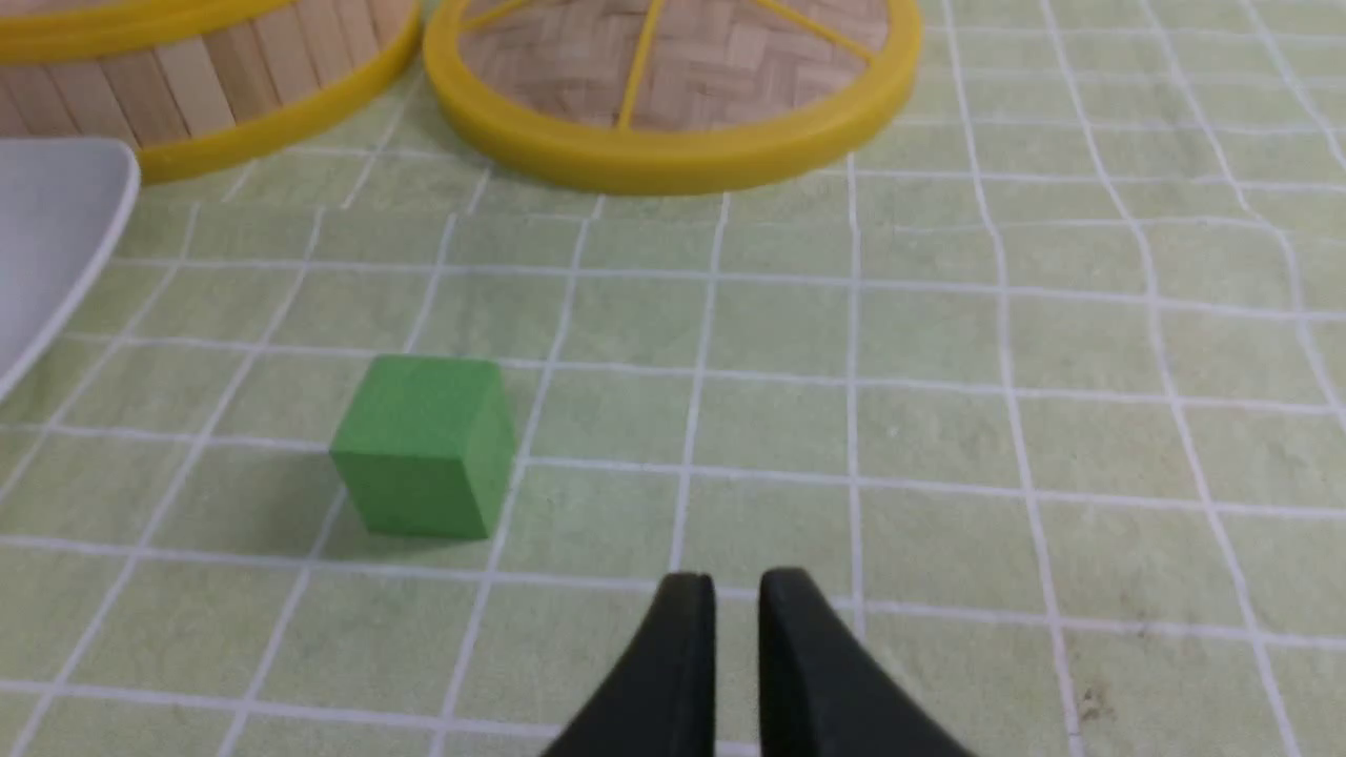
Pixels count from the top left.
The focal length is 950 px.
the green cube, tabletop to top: 3.5 cm.
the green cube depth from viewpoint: 23.4 cm.
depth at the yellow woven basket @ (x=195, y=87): 36.5 cm.
